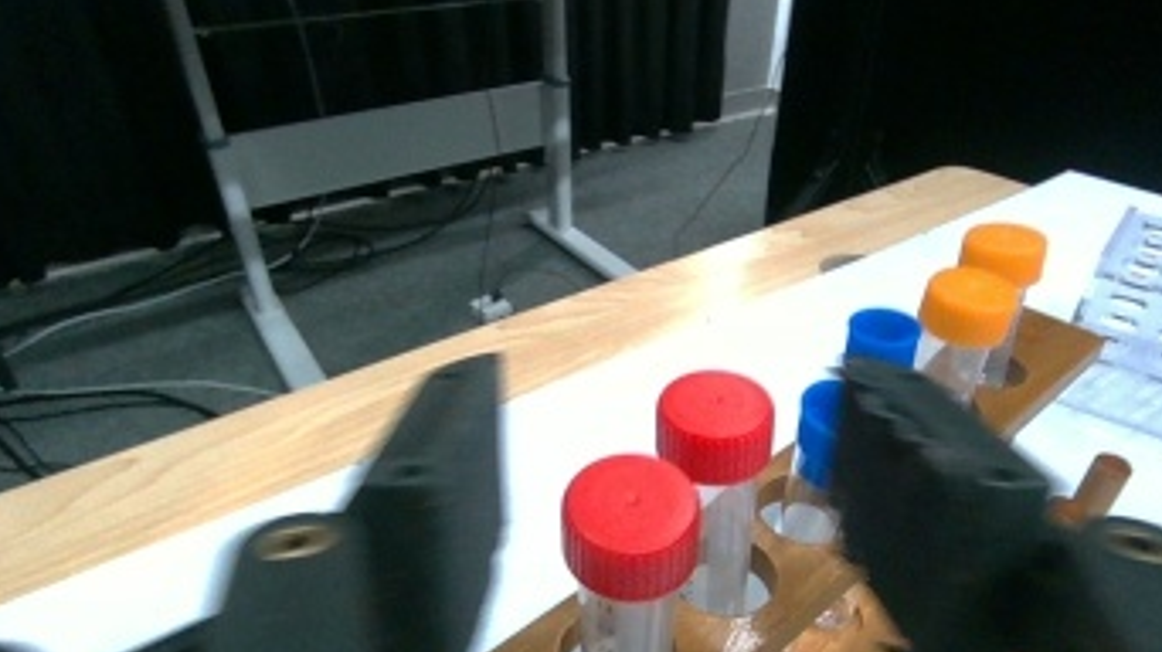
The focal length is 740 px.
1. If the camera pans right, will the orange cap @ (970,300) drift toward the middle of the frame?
yes
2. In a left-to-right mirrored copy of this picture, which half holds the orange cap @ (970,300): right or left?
left
